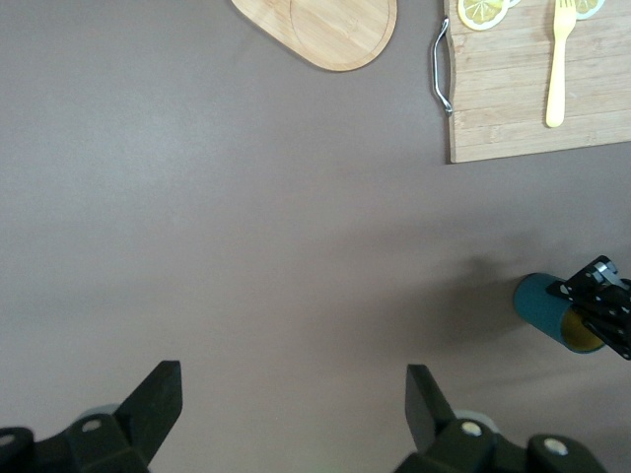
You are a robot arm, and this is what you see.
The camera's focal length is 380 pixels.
- more distant: the point at 282,419 or the cup at 550,310: the point at 282,419
- more distant: the point at 556,404 or the point at 26,149: the point at 556,404
- more distant: the point at 358,457 or the point at 567,107: the point at 358,457
- the point at 133,320 range from camera: 53.3 cm
